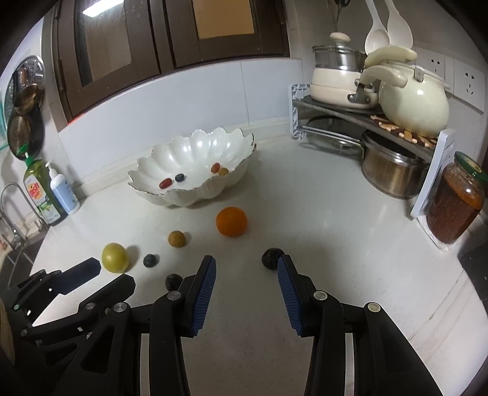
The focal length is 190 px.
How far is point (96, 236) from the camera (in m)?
0.315
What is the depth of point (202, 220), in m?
0.313
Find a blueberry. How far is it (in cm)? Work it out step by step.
Position in the image: (270, 257)
Edge pixels: (266, 267), (276, 247)
Span in the image = √((276 - 266)² + (267 - 247)²) = 22 px
Physical span ≈ 2.7 cm
Depth = focal length · physical span / span in the image = 190 · 2.7 / 22 = 23.3 cm
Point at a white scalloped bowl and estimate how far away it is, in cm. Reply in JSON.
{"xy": [192, 156], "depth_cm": 47.1}
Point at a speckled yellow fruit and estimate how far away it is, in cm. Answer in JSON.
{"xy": [116, 261], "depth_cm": 22.1}
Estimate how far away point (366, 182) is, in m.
0.338
